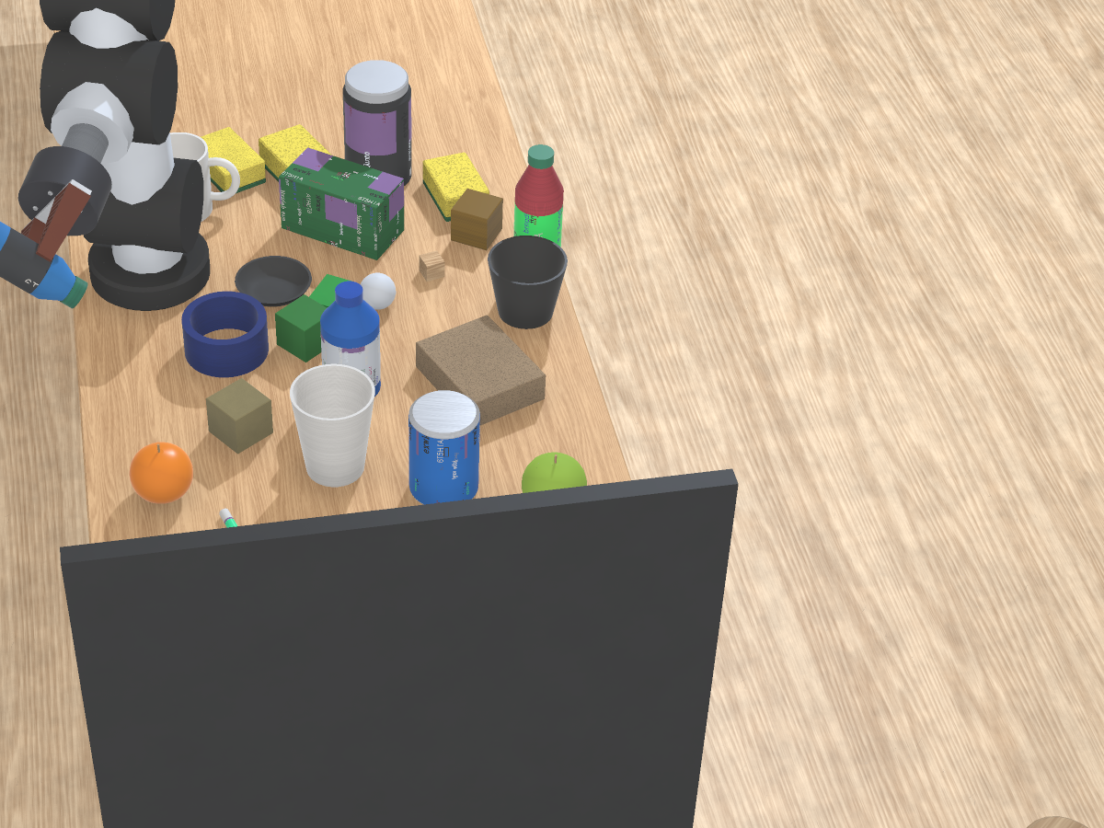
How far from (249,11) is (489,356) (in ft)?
2.745

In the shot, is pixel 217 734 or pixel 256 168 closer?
pixel 217 734

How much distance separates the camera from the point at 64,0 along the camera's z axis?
2.238 metres

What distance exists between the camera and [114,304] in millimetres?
2532

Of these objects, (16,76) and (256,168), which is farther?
(16,76)

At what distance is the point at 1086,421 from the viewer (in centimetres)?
345.6

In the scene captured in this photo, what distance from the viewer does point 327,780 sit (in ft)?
6.939

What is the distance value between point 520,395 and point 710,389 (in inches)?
43.41

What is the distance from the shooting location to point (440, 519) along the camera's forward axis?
1.907m

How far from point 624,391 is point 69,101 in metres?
1.418

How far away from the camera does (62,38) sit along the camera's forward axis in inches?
88.54

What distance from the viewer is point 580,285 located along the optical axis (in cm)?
366.2

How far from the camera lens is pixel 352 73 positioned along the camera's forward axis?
264.5 centimetres

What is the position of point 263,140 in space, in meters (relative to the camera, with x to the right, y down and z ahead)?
(-0.360, -0.342, 2.727)

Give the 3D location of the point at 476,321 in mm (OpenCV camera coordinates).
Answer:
(-86, -105, 2482)

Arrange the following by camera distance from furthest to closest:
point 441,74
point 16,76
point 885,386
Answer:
point 16,76 > point 885,386 > point 441,74

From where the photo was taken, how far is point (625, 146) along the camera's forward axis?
3.965 meters

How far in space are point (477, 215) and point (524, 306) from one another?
0.169 metres

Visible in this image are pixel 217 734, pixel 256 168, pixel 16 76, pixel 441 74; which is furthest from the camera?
pixel 16 76

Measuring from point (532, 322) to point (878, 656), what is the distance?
0.854 meters

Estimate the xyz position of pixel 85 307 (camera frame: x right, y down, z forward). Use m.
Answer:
(-0.542, -0.123, 2.532)

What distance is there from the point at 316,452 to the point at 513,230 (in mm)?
432
